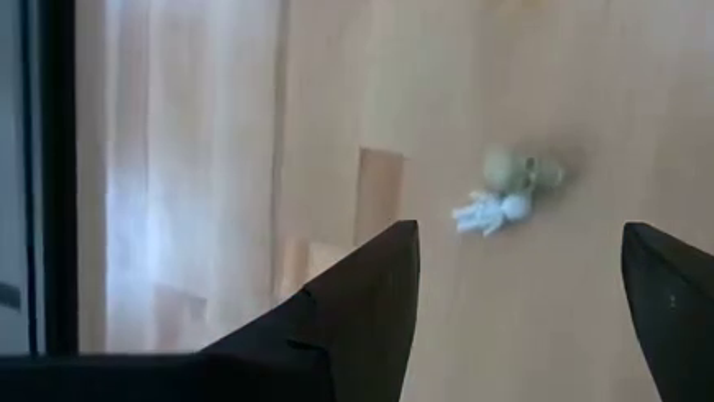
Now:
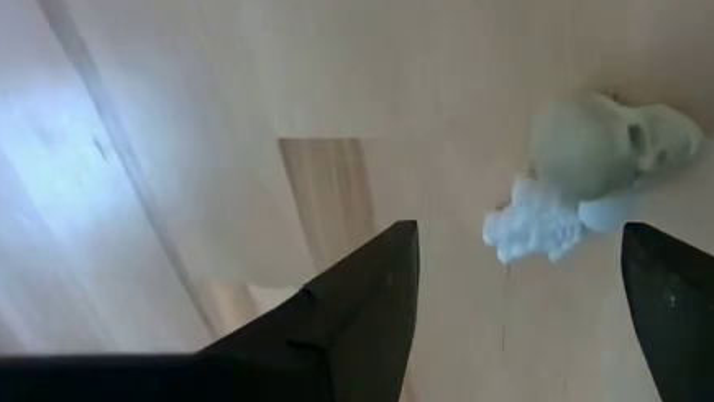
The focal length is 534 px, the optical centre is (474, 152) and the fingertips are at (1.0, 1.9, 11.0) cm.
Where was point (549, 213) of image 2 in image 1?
[487, 204]
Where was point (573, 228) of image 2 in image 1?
[498, 215]
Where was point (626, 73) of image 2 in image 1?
[535, 135]
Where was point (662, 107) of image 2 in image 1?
[547, 155]
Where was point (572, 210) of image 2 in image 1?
[499, 204]
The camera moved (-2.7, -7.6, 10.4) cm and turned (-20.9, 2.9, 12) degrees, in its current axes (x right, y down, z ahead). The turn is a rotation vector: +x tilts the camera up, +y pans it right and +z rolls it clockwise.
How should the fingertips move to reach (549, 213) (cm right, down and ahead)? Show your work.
Same point in image 1: (487, 204)
Lens distortion: small
With the camera's turn undone = (487, 204) rotated by (20.9, -2.9, -12) degrees = (450, 6)
Disparity in y = 6 - 213 = -207 px
Pixels from centre = 6 - 152 = -146 px
Depth = (focal length * move down - pixels from centre * move ahead) / disparity = (534 * (-7.6) - (-146) * 10.4) / (-207) = (-4058.4 - (-1518.4)) / (-207) = -2540 / (-207) = 12.3 cm
Right of the camera = (x - centre x) * depth / focal length = (549 - 474) * 12.3 / 534 = 1.7 cm
Down from the camera = (y - centre y) * depth / focal length = (213 - 152) * 12.3 / 534 = 1.4 cm
Offset = (right, down, depth) - fingertips = (1.7, 1.4, 12.3) - (1.0, 1.9, 11.0) = (0.7, -0.5, 1.3) cm
Between the fingers? maybe
